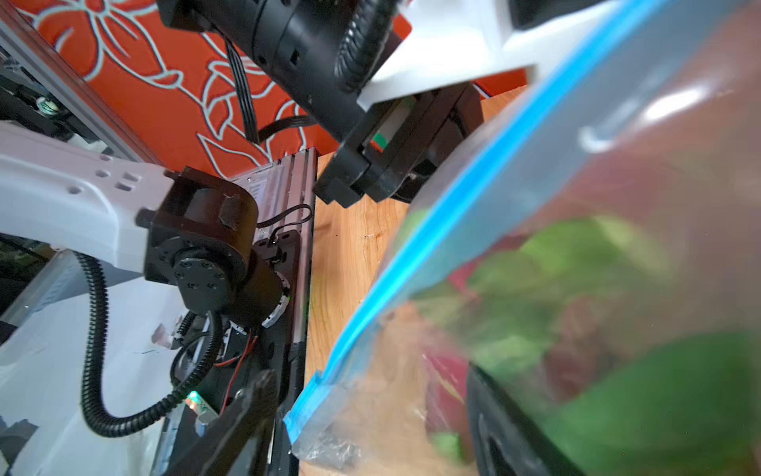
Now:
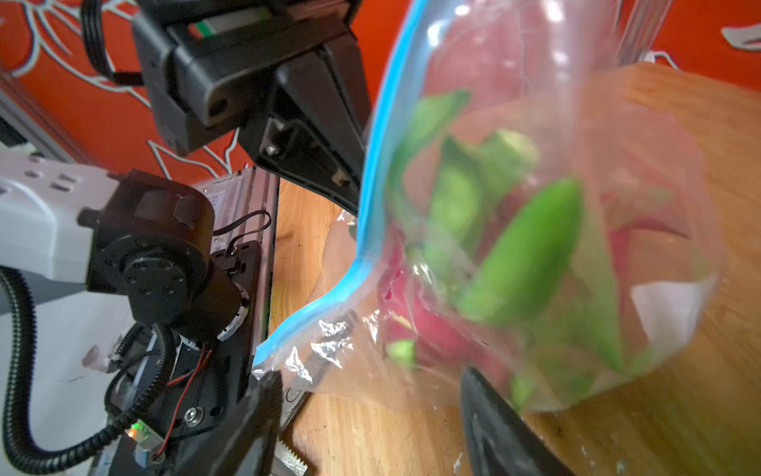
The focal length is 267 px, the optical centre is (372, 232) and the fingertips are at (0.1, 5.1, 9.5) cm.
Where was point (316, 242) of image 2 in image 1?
[353, 233]
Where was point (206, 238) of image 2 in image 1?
[247, 237]
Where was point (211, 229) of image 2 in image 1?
[254, 224]
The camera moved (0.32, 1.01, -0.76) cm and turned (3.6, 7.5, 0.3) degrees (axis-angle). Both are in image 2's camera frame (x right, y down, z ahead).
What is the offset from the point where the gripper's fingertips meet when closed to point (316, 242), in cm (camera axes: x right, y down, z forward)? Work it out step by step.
In image 1: (353, 233)
Lens distortion: small
With the camera's turn undone = (353, 233) rotated by (-3.6, -7.5, -0.3) degrees = (317, 250)
Shift in y = 250 - 242 = 8 px, too small to triangulate
Estimated depth: about 34.4 cm
Right of the camera = (x - centre x) * depth / focal length = (316 - 372) * 34.4 / 267 = -7.2 cm
Down from the camera = (y - centre y) * depth / focal length = (242 - 232) * 34.4 / 267 = 1.3 cm
Offset = (right, down, depth) - fingertips = (-7.2, 1.3, 34.4) - (0.1, 5.1, 9.5) = (-7.3, -3.8, 24.9) cm
Would the fingertips close on that exact spot? no
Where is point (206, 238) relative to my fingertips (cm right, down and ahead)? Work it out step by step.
In image 1: (247, 237)
Lens distortion: small, but non-square pixels can throw off triangulation
Estimated depth: about 21.7 cm
Right of the camera = (x - centre x) * depth / focal length = (206 - 372) * 21.7 / 267 = -13.5 cm
Down from the camera = (y - centre y) * depth / focal length = (238 - 232) * 21.7 / 267 = 0.5 cm
Offset = (right, down, depth) - fingertips = (-13.5, 0.5, 21.7) - (0.1, 5.1, 9.5) = (-13.6, -4.6, 12.2) cm
Would the fingertips close on that exact spot? no
